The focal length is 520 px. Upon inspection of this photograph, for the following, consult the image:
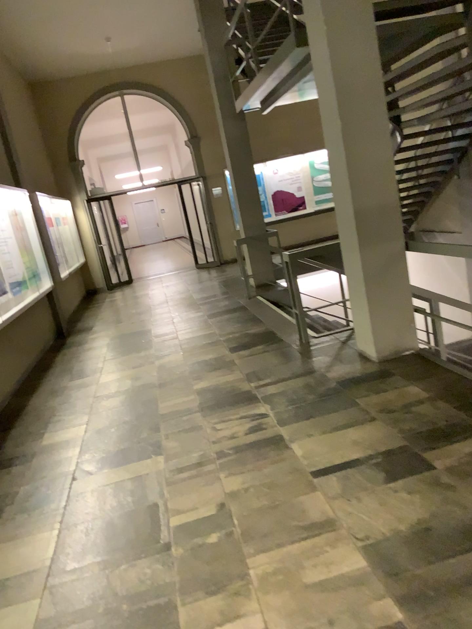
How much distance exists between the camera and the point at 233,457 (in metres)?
3.12

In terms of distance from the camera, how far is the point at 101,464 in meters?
3.38

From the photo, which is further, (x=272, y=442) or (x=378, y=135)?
(x=378, y=135)

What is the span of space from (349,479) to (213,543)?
757mm

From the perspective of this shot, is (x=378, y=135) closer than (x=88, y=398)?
Yes

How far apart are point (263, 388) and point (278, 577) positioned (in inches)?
83.1

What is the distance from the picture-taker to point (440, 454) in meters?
2.70

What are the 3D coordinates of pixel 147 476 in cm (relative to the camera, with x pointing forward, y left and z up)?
(312, 52, -101)

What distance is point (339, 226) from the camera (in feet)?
13.3

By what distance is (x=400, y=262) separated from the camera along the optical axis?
4086mm

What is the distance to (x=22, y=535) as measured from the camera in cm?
276

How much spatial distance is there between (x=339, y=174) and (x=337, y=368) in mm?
1518

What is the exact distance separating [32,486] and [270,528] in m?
1.72

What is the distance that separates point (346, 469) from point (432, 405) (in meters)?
0.86

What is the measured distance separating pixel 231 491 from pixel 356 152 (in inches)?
101

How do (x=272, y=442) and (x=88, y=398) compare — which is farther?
(x=88, y=398)

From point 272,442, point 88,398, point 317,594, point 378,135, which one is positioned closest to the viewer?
point 317,594

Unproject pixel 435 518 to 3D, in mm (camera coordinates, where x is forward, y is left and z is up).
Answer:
(2223, -854, -899)

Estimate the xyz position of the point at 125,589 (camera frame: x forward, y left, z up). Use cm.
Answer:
(218, 46, -118)

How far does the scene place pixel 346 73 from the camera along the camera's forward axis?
3.74 meters

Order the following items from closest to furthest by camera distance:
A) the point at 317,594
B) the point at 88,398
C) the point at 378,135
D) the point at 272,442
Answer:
1. the point at 317,594
2. the point at 272,442
3. the point at 378,135
4. the point at 88,398

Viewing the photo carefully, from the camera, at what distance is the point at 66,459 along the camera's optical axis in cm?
358

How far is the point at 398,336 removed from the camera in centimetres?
419
